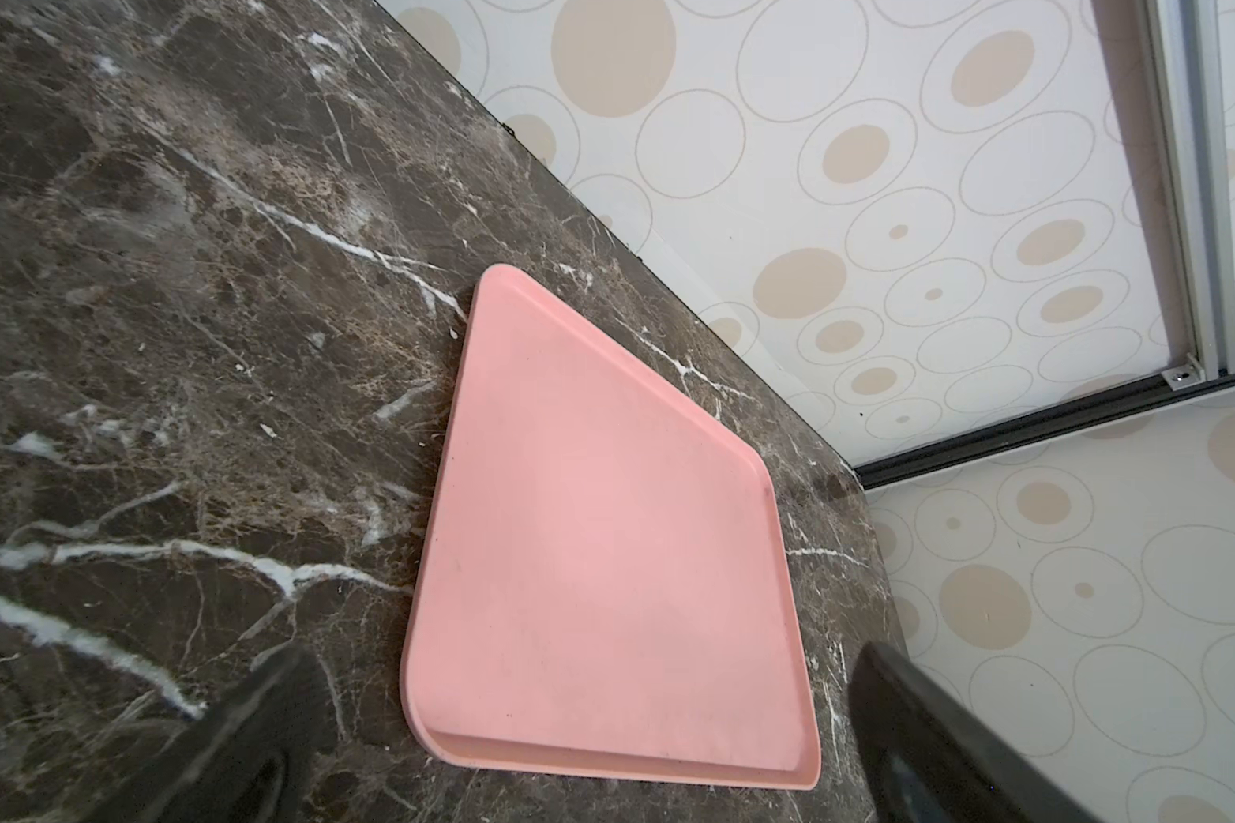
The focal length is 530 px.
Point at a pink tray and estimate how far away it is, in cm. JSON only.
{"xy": [606, 648], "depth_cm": 31.3}
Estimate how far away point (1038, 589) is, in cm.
70.1
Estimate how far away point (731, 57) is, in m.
0.45
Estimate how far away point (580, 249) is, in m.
0.47
